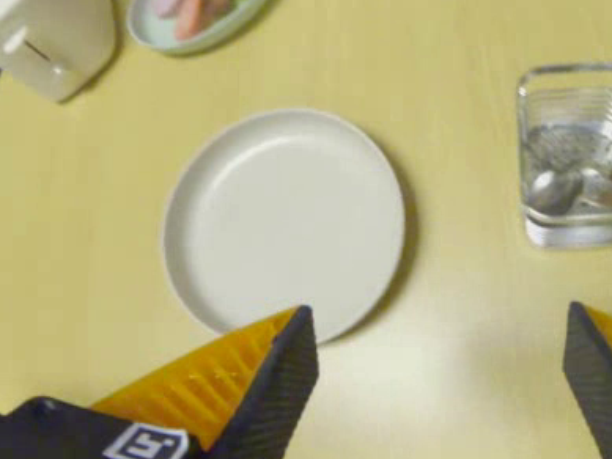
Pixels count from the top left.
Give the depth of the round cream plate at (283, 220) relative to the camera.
41.5 cm.

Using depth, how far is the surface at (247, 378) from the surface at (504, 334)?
25.4 cm.

